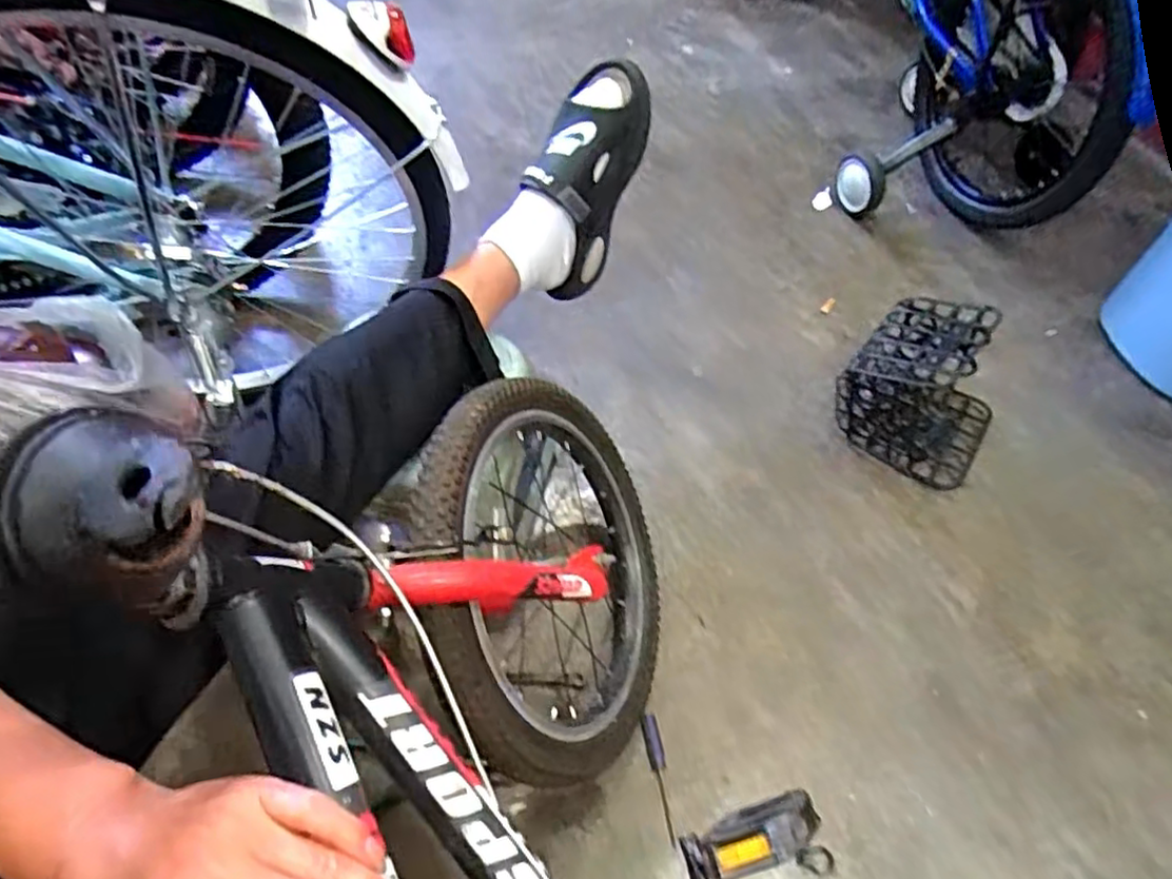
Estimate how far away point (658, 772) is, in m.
0.740
